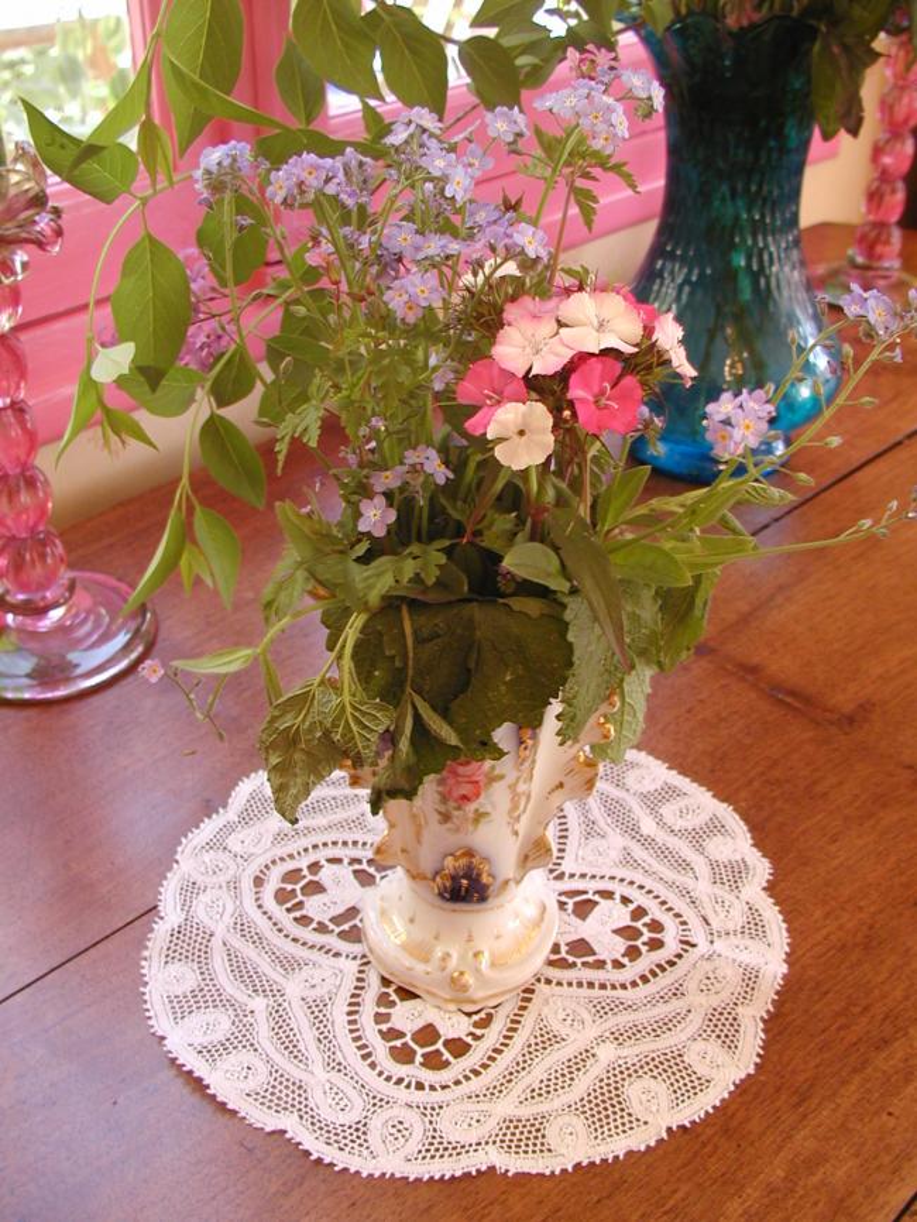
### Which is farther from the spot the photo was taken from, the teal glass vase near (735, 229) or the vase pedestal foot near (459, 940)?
teal glass vase

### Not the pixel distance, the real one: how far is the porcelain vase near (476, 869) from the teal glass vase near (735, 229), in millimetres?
461

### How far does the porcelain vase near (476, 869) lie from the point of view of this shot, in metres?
0.785

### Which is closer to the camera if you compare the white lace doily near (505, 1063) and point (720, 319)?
white lace doily near (505, 1063)

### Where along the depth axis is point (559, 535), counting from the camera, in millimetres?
683

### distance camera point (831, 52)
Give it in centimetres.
99.7

